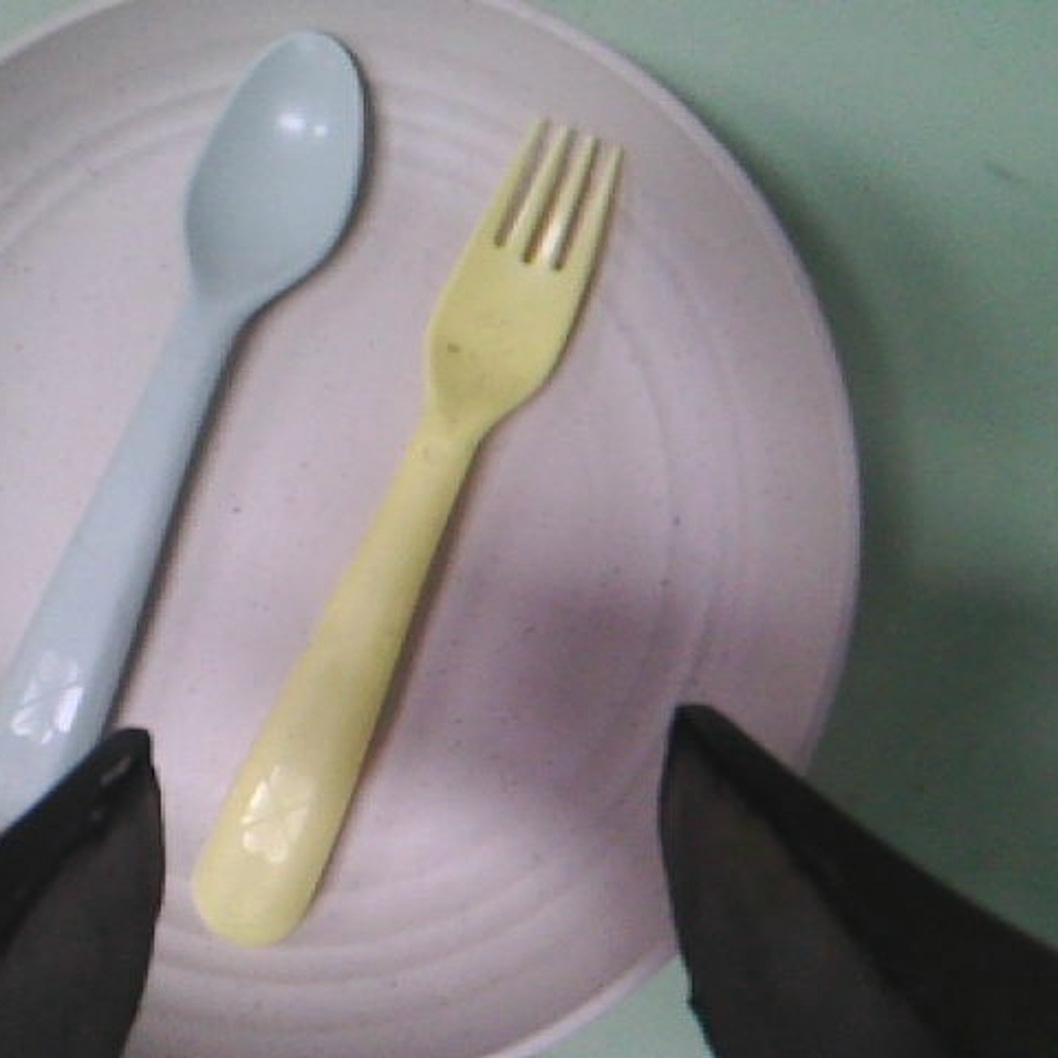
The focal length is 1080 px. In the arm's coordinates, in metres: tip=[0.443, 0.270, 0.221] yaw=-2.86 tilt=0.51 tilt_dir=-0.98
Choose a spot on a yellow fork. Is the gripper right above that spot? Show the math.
Yellow fork: pixel (512, 296)
Going straight down, the gripper lands at: (511, 732)
Error right in the image ≈ 0.004 m
Error up in the image ≈ 0.082 m
Image right, in the arm's axes = (cos(yaw), sin(yaw)) = (cos(-2.86), sin(-2.86)) = (-0.961, -0.278)
Image up, in the arm's axes = (-sin(yaw), cos(yaw)) = (0.278, -0.961)
Move = error right · image right + error up · image up = 0.004 · (-0.961, -0.278) + 0.082 · (0.278, -0.961) = (0.019, -0.080) m
Goal = tip + move = (0.443, 0.270) + (0.019, -0.080) = (0.462, 0.190) m
Distance to move = √(0.019² + (-0.080)²) = 0.082 m
Lined up (within 0.02 m)? 0.082 ≥ 0.02, so no
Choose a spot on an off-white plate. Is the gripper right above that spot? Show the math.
Off-white plate: pixel (655, 552)
Going straight down, the gripper lands at: (511, 732)
Error right in the image ≈ 0.028 m
Error up in the image ≈ 0.032 m
Image right, in the arm's axes = (cos(yaw), sin(yaw)) = (cos(-2.86), sin(-2.86)) = (-0.961, -0.278)
Image up, in the arm's axes = (-sin(yaw), cos(yaw)) = (0.278, -0.961)
Move = error right · image right + error up · image up = 0.028 · (-0.961, -0.278) + 0.032 · (0.278, -0.961) = (-0.018, -0.039) m
Goal = tip + move = (0.443, 0.270) + (-0.018, -0.039) = (0.425, 0.231) m
Distance to move = √((-0.018)² + (-0.039)²) = 0.043 m
Lined up (within 0.02 m)? 0.043 ≥ 0.02, so no
